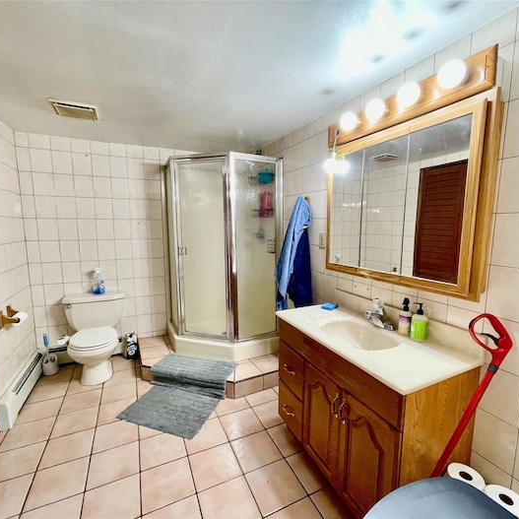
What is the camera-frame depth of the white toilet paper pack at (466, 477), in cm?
109.4
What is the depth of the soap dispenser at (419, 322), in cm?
131.4
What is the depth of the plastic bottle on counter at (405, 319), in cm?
138.5
